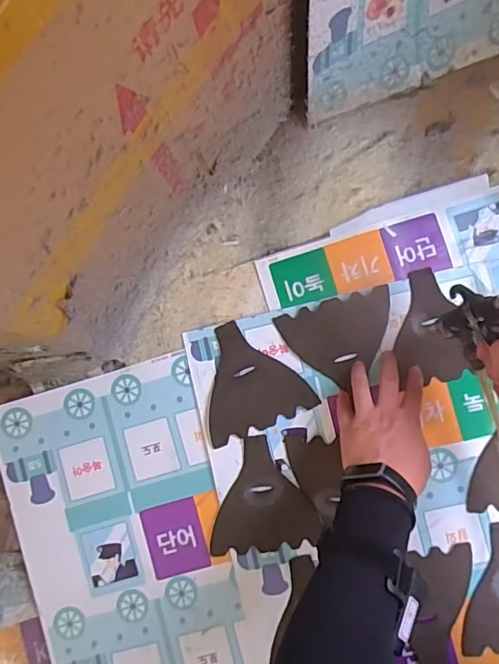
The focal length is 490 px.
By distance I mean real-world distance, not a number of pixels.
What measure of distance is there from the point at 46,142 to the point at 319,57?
0.348 metres

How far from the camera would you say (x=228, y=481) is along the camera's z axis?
1.917 ft

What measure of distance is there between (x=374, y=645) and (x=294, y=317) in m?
0.342

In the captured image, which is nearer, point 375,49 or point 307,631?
point 307,631

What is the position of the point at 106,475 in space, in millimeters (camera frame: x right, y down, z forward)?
(-178, 178, 609)

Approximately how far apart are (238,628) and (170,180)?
0.512 meters

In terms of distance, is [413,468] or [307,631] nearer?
[307,631]

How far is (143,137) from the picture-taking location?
0.418 metres

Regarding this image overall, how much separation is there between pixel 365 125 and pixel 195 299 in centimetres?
30.6

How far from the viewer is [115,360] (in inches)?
24.39

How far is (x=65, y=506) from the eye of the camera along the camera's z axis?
0.607 metres

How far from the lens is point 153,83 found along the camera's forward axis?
0.390 m

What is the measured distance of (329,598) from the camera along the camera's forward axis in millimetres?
370

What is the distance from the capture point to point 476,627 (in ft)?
1.764

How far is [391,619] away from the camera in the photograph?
36.4 cm

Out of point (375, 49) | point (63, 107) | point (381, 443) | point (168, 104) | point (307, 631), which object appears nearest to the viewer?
point (63, 107)

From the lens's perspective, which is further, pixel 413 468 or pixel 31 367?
pixel 31 367

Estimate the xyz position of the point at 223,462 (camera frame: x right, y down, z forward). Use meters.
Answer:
(-0.031, 0.156, 0.585)

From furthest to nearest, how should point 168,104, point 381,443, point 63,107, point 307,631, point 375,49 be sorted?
point 375,49
point 381,443
point 168,104
point 307,631
point 63,107

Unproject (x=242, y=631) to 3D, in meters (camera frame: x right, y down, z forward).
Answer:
(-0.008, 0.352, 0.574)

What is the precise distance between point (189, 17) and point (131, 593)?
60.6cm

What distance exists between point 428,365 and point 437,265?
119 mm

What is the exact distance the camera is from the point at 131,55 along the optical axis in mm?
352
